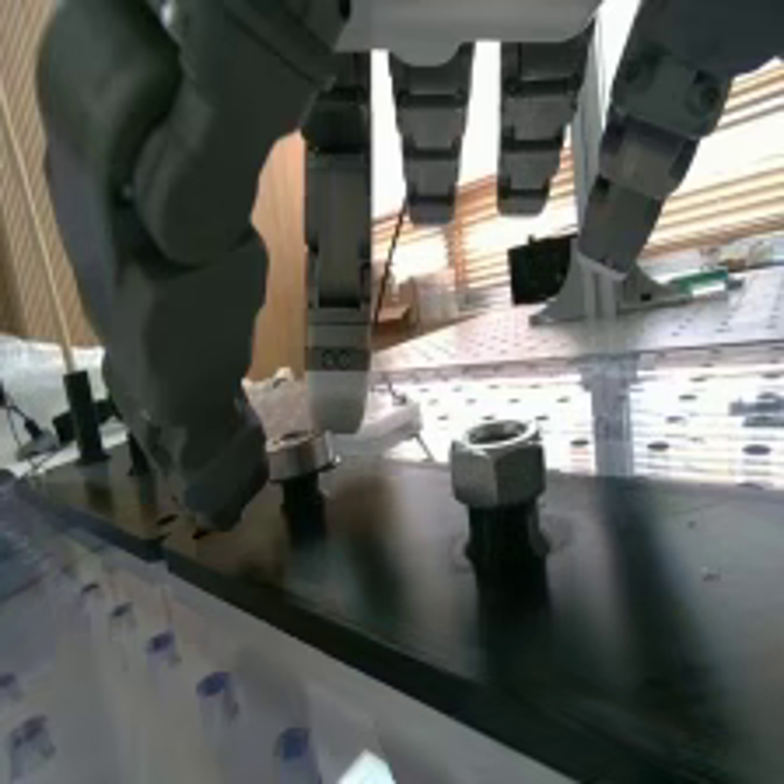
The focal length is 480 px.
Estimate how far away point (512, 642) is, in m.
0.075
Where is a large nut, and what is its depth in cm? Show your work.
Position in the image: (495, 463)
Edges: (453, 465), (544, 465)
Size in pixels = 544 − 453 = 91 px
Physical size ≈ 1.8 cm
Depth = focal length × physical size ÷ size in pixels = 480 × 1.8 ÷ 91 = 9.5 cm
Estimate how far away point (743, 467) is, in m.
0.124
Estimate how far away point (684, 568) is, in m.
0.082
